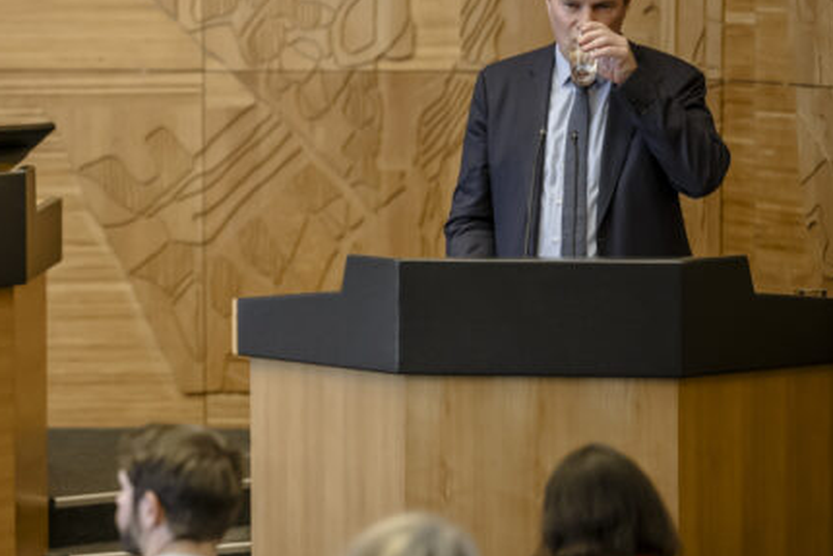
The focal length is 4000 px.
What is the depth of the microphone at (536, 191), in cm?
909.4
